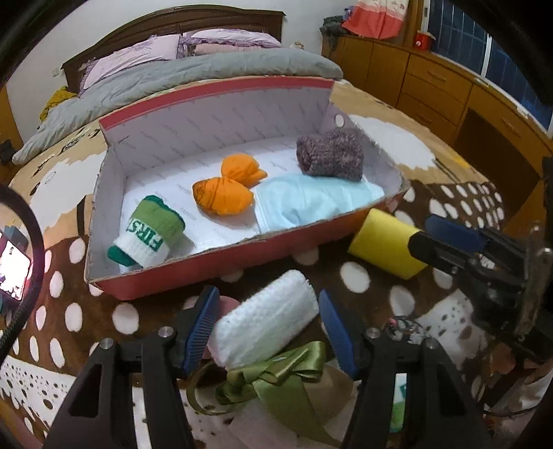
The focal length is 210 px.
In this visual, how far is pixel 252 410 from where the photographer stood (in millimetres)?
88

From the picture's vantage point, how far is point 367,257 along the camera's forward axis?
0.162 metres

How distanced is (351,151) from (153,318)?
0.237 meters

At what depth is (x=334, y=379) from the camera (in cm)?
10.2

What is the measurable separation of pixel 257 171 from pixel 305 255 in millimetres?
91

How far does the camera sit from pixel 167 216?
6.00 inches

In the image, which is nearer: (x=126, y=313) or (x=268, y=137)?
(x=126, y=313)

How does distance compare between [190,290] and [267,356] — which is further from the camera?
[190,290]

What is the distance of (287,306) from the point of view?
0.127 metres

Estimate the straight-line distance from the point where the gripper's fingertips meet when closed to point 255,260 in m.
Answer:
0.035

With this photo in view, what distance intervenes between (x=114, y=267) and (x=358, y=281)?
21.5cm

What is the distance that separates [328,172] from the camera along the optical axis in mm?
201

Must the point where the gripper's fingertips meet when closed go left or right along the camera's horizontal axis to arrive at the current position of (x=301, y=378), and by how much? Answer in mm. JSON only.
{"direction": "right", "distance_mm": 18}

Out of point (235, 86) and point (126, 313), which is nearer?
point (126, 313)

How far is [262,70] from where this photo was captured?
67.7cm

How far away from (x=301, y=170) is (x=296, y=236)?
10.8 centimetres

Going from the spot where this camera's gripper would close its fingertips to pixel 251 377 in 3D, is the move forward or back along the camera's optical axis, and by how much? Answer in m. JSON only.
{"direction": "back", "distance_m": 0.039}

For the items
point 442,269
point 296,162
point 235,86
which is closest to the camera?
point 442,269

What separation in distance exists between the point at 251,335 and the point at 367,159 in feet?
0.710

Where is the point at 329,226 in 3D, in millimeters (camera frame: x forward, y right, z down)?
(150, 45, -7)

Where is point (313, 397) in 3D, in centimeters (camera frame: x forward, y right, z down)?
(9.2, 2.6, 9.1)

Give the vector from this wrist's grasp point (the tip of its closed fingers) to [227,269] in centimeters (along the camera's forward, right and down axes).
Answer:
(2.7, -3.0, -1.0)

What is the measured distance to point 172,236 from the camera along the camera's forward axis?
154 mm

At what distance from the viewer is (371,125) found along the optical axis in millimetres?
374

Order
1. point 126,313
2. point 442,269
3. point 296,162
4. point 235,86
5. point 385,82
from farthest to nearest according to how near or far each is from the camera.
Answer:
point 385,82 → point 296,162 → point 235,86 → point 126,313 → point 442,269

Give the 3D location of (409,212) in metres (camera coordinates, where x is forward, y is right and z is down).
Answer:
(0.213, 0.171, -0.029)

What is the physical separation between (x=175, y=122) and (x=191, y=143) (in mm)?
37
